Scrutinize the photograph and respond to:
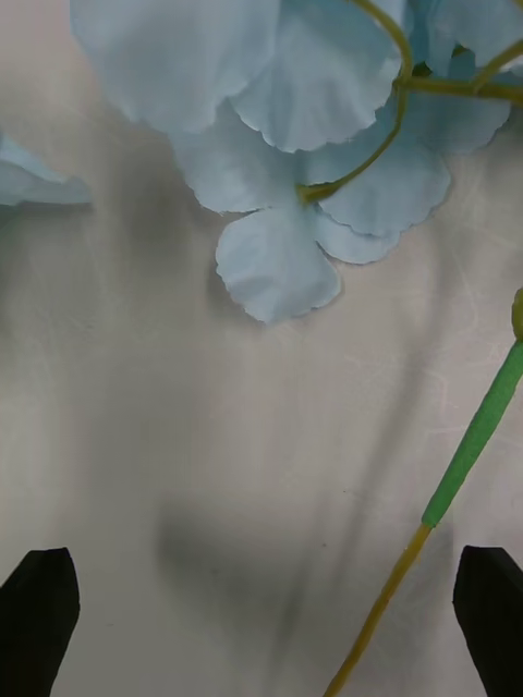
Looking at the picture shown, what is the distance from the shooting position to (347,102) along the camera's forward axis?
7.4 centimetres

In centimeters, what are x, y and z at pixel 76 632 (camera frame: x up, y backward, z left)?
(-8.9, -13.3, 5.6)

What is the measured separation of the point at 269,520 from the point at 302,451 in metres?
0.022

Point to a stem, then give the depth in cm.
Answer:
[469, 447], 8.4 cm

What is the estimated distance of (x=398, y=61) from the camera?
0.073 metres

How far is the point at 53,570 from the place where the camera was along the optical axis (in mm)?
89

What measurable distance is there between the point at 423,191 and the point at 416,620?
0.114 metres

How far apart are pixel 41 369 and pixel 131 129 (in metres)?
0.072

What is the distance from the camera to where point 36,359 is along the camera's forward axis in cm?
12.5

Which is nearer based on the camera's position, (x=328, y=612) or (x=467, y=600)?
(x=467, y=600)

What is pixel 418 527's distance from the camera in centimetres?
11.4

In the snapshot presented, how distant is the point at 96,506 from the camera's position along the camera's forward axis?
5.02 inches

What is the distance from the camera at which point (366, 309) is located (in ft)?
0.360

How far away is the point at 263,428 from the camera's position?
0.117m

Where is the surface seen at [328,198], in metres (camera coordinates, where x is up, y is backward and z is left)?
(0.038, -0.107, -0.018)

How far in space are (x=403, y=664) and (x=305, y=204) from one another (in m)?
0.129

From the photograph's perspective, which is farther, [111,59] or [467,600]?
[467,600]

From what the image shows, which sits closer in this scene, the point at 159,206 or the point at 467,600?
the point at 467,600
